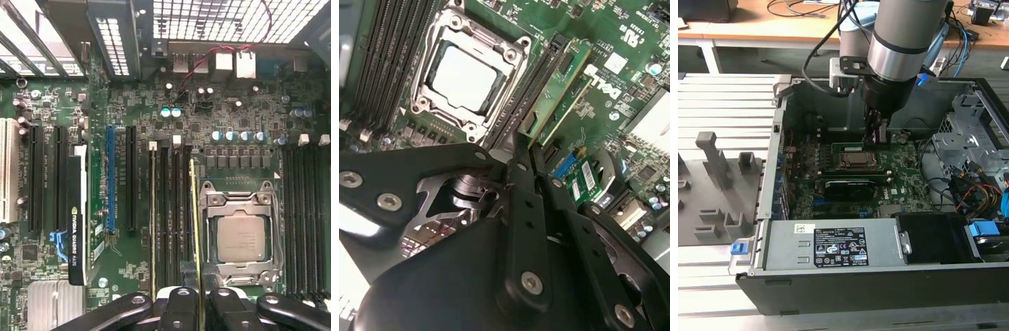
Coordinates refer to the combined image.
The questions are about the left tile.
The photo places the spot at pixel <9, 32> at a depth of 0.176 m.
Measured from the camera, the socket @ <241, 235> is 0.237 m away.
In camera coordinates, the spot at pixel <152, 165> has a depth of 0.238 m.
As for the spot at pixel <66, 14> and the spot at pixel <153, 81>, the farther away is the spot at pixel <153, 81>.
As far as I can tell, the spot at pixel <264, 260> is 0.239 m from the camera.
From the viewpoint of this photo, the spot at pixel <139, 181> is 0.243 m away.
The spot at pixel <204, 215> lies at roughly 0.243 m from the camera.
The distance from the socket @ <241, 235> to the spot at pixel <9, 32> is 0.228 m.
